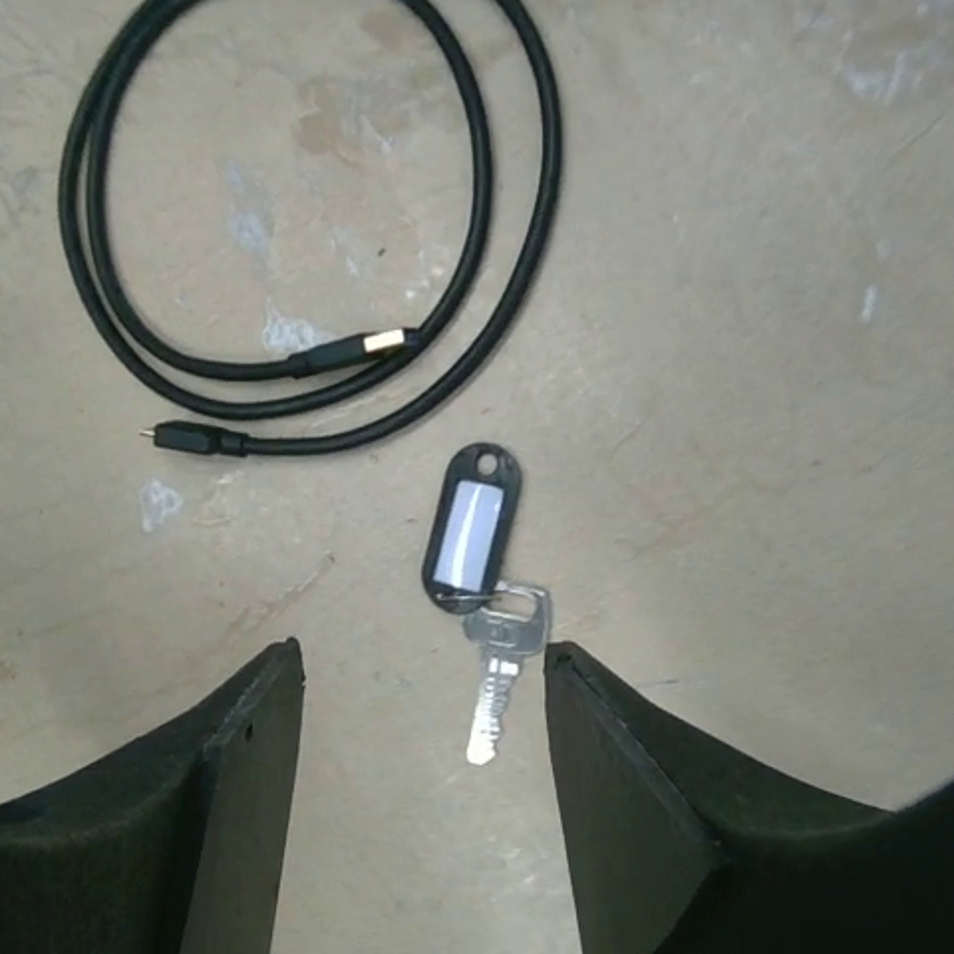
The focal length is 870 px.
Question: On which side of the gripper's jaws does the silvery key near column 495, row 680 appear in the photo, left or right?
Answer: right

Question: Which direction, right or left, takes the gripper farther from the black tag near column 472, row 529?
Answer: left

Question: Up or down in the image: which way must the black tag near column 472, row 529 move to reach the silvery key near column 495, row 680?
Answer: down

